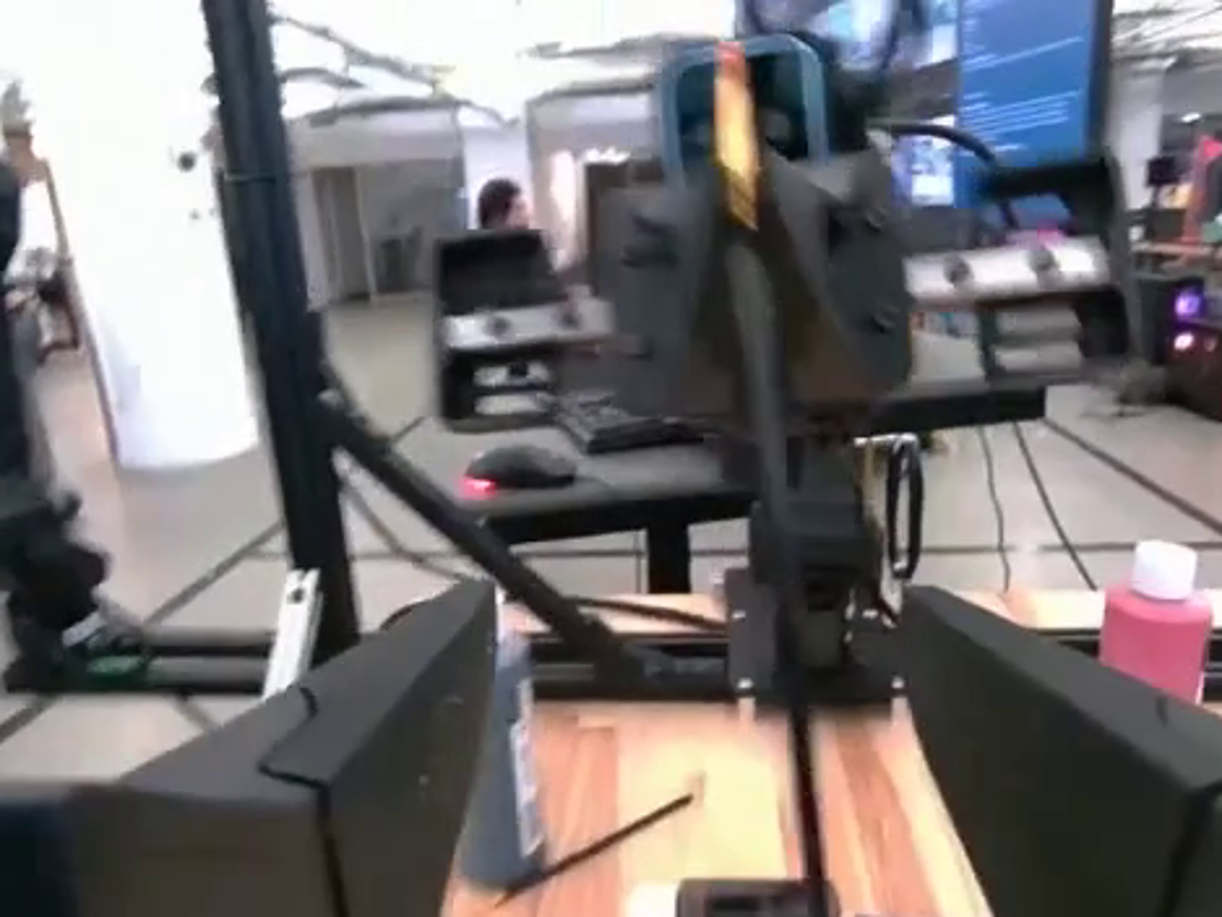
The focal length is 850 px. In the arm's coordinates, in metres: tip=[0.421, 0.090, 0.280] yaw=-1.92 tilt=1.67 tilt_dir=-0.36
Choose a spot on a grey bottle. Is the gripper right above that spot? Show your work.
Grey bottle: at (501, 850)
Going straight down, the gripper lands: below the picture
Offset right in the picture ≈ -0.089 m
Offset up in the picture ≈ 0.280 m
Picture right, in the arm's axes = (cos(yaw), sin(yaw)) = (cos(-1.92), sin(-1.92)) = (-0.342, -0.940)
Picture up, in the arm's axes = (-sin(yaw), cos(yaw)) = (0.940, -0.342)
Move = offset right × picture right + offset up × picture up = -0.089 × (-0.342, -0.940) + 0.280 × (0.940, -0.342) = (0.294, -0.012) m
New position = tip + move = (0.421, 0.090) + (0.294, -0.012) = (0.715, 0.078) m
Distance to move = √(0.294² + (-0.012)²) = 0.294 m
Lined up (within 0.02 m)? 0.294 ≥ 0.02, so no
